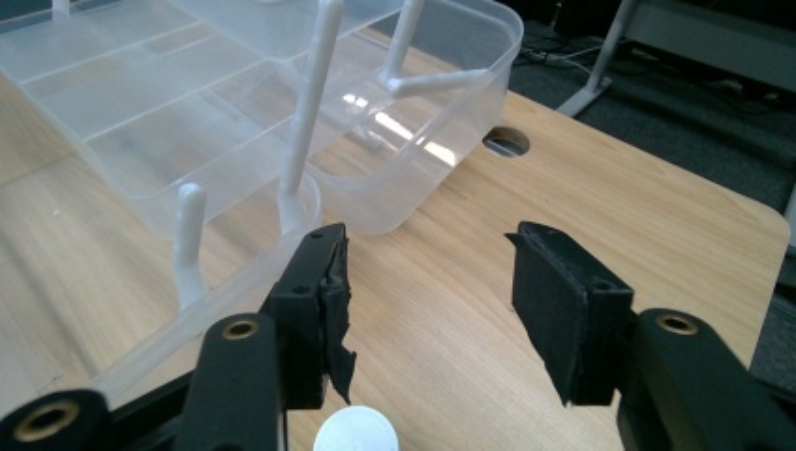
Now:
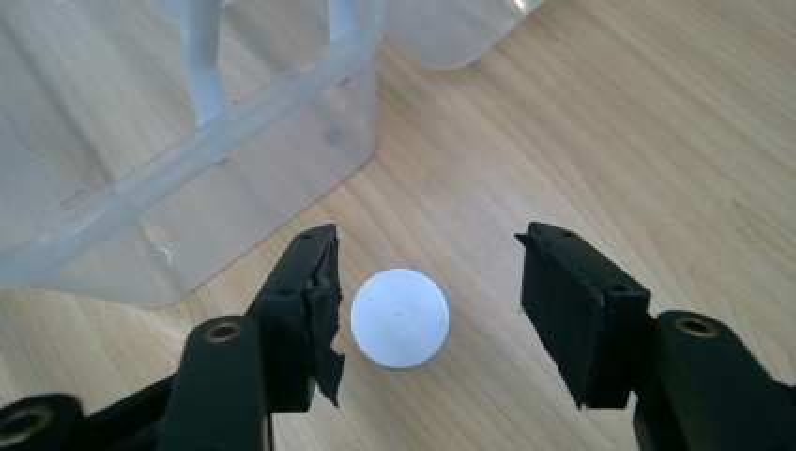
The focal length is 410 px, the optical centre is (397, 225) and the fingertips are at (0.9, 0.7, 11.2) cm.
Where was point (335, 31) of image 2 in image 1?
[285, 225]
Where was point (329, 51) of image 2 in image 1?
[283, 241]
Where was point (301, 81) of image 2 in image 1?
[268, 261]
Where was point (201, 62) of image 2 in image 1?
[187, 264]
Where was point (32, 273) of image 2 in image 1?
out of view
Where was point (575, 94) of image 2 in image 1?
[486, 239]
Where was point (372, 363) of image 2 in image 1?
out of view
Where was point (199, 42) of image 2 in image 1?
[186, 250]
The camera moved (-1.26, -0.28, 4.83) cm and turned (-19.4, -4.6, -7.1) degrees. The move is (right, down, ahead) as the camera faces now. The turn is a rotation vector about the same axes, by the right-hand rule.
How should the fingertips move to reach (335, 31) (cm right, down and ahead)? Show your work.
Match in image 1: (285, 225)
Lens distortion: small, but the parallax is too slight for a reliable depth
Depth ≈ 15.4 cm
Right of the camera = (x - centre x) * depth / focal length = (335 - 397) * 15.4 / 410 = -2.3 cm
Down from the camera = (y - centre y) * depth / focal length = (31 - 225) * 15.4 / 410 = -7.3 cm
From the fingertips = (right, down, depth) - fingertips = (-2.3, -7.3, 15.4) - (0.9, 0.7, 11.2) = (-3.2, -8.0, 4.2) cm
Would closing now pinch that exact spot? no
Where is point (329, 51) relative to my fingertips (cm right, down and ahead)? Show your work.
Match in image 1: (283, 241)
Lens distortion: small
Corrected for the turn = (283, 241) rotated by (19.4, 4.6, 7.1) degrees = (321, 87)
Disparity in y = 87 - 51 = 36 px
Pixels from centre = 87 - 225 = -138 px
Depth = (focal length * move down - pixels from centre * move ahead) / disparity = (410 * (-0.28) - (-138) * 4.83) / 36 = (-114.8 - (-666.54)) / 36 = 551.74 / 36 = 15.3 cm
Right of the camera = (x - centre x) * depth / focal length = (329 - 397) * 15.3 / 410 = -2.5 cm
Down from the camera = (y - centre y) * depth / focal length = (51 - 225) * 15.3 / 410 = -6.5 cm
From the fingertips = (right, down, depth) - fingertips = (-2.5, -6.5, 15.3) - (0.9, 0.7, 11.2) = (-3.4, -7.2, 4.1) cm
Would closing now pinch that exact spot? no
